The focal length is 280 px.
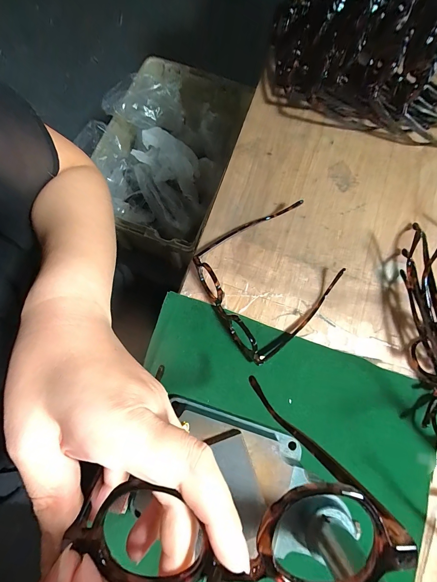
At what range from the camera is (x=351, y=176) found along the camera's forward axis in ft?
1.186

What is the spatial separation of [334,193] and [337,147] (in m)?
0.068

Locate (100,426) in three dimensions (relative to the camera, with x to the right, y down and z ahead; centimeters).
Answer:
(-4.4, 5.1, 10.4)

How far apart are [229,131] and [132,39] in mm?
548

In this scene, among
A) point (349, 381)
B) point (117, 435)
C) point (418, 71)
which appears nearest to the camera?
point (117, 435)

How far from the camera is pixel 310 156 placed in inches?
14.36

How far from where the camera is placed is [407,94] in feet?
1.117

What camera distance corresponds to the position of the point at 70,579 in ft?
0.324

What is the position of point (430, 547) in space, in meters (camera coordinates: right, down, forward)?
(0.208, 0.252, 0.274)

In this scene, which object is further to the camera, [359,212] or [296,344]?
[359,212]

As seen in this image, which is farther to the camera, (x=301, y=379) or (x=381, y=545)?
(x=301, y=379)

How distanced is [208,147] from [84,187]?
933mm

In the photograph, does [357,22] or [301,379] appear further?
[357,22]

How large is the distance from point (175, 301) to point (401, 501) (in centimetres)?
30.9

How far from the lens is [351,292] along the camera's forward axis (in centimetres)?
33.2

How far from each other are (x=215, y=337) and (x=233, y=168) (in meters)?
0.222

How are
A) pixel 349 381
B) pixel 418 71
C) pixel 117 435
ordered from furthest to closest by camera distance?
1. pixel 418 71
2. pixel 349 381
3. pixel 117 435

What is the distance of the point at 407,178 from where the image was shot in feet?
1.187

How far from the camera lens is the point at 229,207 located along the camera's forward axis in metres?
0.355

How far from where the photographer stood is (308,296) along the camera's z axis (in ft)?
1.078

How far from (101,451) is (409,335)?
0.343 meters

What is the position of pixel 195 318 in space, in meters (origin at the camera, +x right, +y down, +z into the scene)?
(-0.026, 0.032, 0.317)

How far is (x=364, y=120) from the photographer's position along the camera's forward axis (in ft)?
1.231
